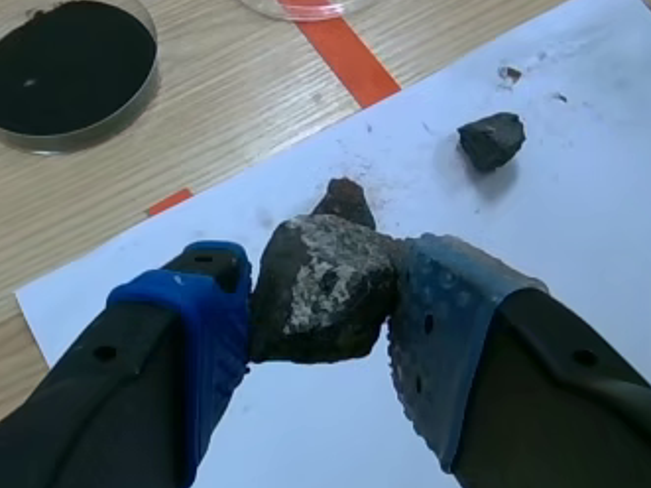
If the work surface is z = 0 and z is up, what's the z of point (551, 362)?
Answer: 17.6 centimetres
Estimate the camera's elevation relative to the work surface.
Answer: 26.7 centimetres
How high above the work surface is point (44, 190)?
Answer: 0.0 centimetres
